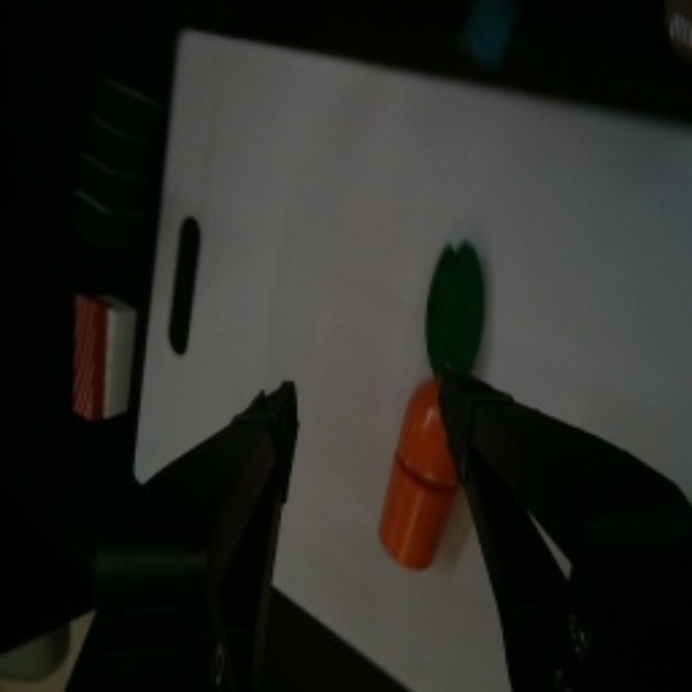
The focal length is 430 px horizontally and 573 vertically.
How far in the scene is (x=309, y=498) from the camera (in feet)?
0.981

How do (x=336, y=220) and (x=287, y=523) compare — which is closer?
(x=336, y=220)

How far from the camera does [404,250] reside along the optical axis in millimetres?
258

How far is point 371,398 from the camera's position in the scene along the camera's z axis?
27.4cm

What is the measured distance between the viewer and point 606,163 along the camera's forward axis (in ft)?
0.700

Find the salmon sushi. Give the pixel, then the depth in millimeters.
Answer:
(104, 360), 342 millimeters

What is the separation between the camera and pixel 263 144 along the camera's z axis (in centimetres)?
29.1

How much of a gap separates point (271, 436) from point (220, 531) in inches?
1.39

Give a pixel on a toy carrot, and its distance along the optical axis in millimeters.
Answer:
(414, 487), 238 millimeters

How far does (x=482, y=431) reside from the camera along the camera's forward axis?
0.366 feet

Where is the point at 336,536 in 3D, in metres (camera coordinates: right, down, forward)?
(-0.007, 0.094, 0.293)

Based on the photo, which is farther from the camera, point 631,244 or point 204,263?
point 204,263

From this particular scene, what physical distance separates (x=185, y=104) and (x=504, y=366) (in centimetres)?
26.5

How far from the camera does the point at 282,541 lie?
0.311m

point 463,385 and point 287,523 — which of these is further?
point 287,523

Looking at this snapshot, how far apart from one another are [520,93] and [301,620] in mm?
294

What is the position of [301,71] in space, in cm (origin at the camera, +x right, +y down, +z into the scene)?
(-2.9, -13.9, 27.6)

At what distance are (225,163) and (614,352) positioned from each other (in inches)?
10.33

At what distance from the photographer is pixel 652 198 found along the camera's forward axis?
20.7 cm
